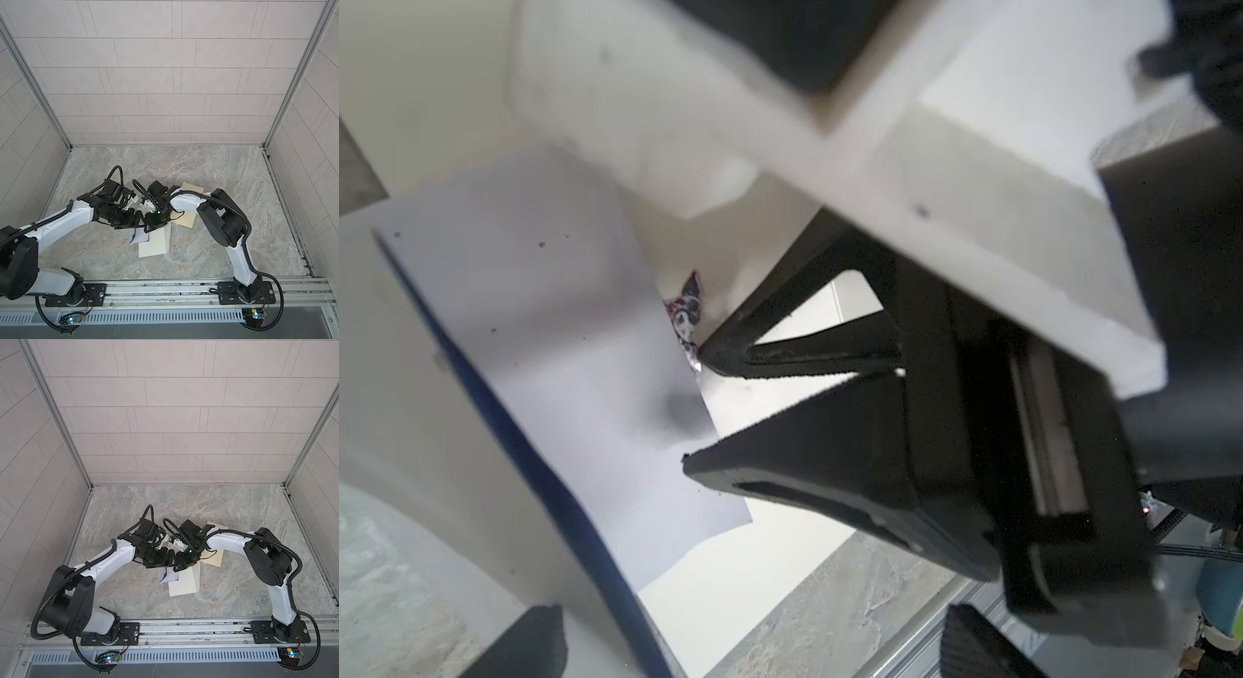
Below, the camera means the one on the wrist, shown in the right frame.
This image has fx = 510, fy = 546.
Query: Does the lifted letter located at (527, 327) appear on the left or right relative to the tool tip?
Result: Left.
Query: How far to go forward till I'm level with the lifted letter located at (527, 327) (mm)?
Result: 56 mm.
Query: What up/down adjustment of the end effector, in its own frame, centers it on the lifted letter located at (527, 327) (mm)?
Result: 32 mm up.
